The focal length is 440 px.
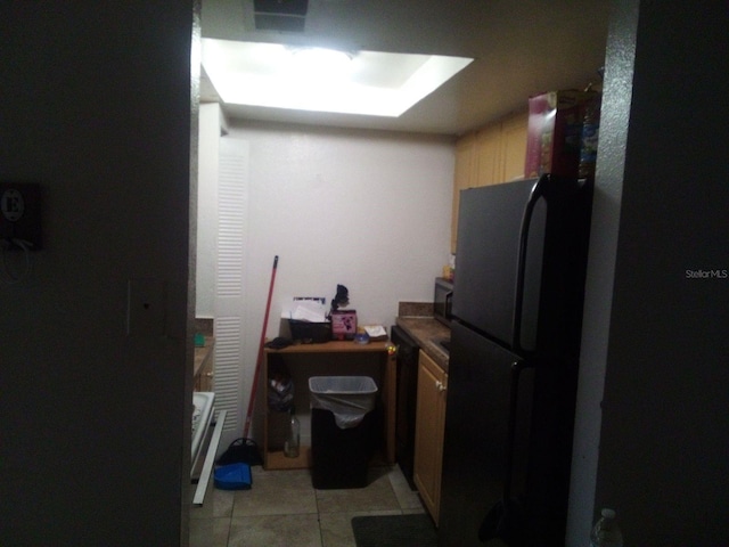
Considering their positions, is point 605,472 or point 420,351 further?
point 420,351

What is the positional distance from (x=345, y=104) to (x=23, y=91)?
2.04 m

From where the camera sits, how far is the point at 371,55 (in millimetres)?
2232

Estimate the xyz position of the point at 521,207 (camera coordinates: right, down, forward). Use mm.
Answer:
(449, -188, 1275)

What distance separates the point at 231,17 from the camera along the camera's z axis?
1.51 meters

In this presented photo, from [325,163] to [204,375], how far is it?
1580mm

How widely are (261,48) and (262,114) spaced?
0.64m

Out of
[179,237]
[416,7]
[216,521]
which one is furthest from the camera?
[216,521]

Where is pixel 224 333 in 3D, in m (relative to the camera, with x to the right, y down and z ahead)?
(-0.91, 0.39, 2.90)

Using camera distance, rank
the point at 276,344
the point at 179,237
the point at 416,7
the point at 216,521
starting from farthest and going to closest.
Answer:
the point at 276,344
the point at 216,521
the point at 416,7
the point at 179,237

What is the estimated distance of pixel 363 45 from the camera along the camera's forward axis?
1706 millimetres

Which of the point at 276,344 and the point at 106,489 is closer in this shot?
the point at 106,489

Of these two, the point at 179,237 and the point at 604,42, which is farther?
the point at 604,42

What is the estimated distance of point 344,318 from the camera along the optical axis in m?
3.05

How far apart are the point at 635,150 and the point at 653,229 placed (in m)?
0.19

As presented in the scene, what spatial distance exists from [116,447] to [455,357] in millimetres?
1137

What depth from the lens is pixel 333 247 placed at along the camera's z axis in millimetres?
3121

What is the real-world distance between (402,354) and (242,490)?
123cm

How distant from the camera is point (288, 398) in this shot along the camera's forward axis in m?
2.87

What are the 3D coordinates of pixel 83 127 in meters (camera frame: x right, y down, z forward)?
(-0.56, -0.29, 0.89)

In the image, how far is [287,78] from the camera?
2.65 meters

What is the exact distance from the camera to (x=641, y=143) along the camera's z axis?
102 centimetres

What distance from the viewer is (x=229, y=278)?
9.50 feet
